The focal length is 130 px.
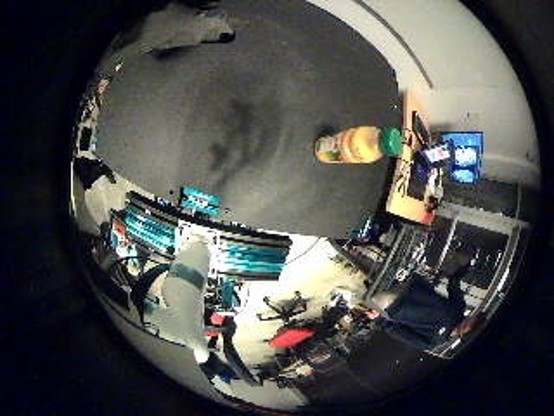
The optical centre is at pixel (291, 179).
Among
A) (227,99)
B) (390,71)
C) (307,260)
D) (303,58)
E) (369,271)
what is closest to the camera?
(227,99)

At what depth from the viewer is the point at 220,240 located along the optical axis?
0.343 metres

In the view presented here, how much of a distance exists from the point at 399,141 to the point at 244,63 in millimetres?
377

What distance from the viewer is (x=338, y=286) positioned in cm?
162.1

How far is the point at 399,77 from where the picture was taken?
1.803 feet

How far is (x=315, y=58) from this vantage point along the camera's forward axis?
326mm

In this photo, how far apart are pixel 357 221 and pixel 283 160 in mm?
326

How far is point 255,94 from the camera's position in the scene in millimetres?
273

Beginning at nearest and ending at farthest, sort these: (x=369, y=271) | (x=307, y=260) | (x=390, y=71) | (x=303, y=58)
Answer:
1. (x=303, y=58)
2. (x=390, y=71)
3. (x=369, y=271)
4. (x=307, y=260)

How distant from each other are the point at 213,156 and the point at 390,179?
0.936 metres

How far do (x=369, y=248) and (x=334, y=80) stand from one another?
168.6 centimetres

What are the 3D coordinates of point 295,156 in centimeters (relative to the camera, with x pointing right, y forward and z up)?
(-0.3, 32.1, 4.9)

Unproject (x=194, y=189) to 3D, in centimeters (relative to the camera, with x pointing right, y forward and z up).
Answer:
(-22.1, 24.2, -2.8)

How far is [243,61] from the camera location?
9.85 inches

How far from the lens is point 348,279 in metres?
1.665

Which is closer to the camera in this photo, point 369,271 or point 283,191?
point 283,191

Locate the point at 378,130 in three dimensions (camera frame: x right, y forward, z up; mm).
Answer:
(122, 171, 68)

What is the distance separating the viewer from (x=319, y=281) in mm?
1482

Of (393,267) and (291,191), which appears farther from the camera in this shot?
(393,267)

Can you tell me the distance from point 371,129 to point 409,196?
0.723m

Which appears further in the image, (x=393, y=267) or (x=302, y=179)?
(x=393, y=267)

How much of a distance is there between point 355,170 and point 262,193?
11.44 inches

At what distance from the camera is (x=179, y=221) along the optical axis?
293 millimetres
